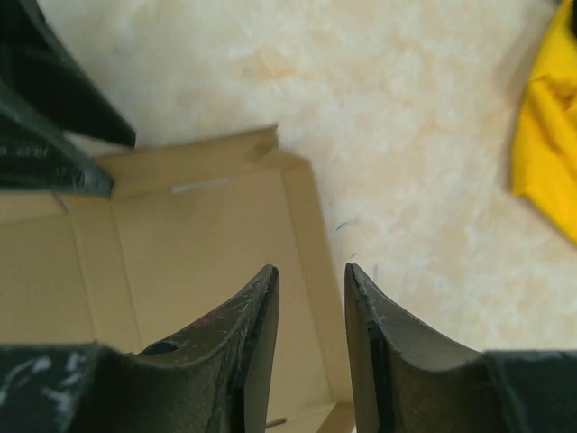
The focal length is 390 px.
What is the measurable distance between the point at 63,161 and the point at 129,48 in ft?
0.497

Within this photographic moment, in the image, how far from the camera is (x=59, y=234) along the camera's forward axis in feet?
0.968

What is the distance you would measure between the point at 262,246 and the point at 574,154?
31.6cm

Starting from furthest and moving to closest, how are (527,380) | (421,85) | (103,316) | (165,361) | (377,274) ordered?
(421,85) → (377,274) → (103,316) → (165,361) → (527,380)

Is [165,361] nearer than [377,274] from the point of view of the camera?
Yes

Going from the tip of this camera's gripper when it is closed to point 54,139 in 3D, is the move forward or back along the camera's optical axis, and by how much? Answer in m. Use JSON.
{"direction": "forward", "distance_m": 0.051}

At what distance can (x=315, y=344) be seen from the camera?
12.87 inches

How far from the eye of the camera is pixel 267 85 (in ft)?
1.104

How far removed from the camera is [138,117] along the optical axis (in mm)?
313

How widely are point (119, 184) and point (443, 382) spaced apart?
0.997ft

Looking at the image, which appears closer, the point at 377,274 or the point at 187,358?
the point at 187,358

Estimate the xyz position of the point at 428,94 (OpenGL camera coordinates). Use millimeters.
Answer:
(137, 119, -370)

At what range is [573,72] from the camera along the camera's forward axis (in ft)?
1.113

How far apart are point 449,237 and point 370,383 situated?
12.34 inches

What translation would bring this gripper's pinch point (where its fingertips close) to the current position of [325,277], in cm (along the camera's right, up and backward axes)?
(2.3, -3.1, -18.5)

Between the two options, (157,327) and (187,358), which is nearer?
(187,358)

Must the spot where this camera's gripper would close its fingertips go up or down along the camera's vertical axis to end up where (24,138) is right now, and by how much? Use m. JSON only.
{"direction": "up", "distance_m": 0.058}

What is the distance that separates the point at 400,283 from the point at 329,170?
121 mm

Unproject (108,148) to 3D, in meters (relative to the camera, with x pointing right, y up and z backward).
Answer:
(-0.135, 0.051, -0.305)

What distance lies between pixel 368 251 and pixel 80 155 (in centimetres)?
23.1

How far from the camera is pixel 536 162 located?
1.167 feet

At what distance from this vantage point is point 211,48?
0.329 meters

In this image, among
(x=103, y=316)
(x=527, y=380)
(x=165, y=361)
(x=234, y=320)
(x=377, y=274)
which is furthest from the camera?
(x=377, y=274)

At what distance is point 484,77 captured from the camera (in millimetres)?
385

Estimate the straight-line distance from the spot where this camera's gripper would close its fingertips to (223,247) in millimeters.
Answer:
180

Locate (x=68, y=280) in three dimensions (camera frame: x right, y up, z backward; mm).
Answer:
(-158, -47, -294)

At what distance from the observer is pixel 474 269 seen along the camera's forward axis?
0.365 metres
